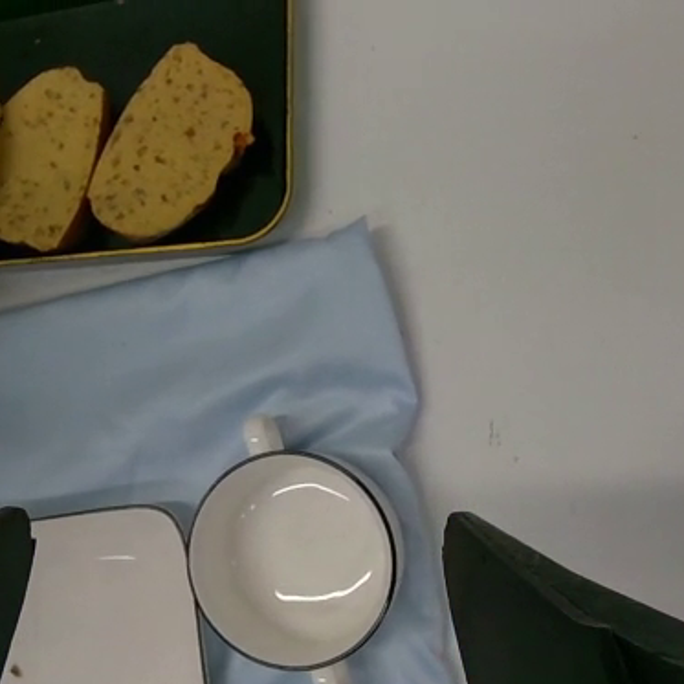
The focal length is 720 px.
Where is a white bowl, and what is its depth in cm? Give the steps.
Location: (292, 560)
Edge pixels: (293, 452), (293, 670)
Span in pixels = 670 - 452 = 218 px
True span ≈ 10.7 cm
Depth = focal length * true span / span in pixels = 720 * 10.7 / 218 = 35.3 cm
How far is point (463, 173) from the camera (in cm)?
38.9
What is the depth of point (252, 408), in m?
0.403
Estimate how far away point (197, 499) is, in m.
0.417
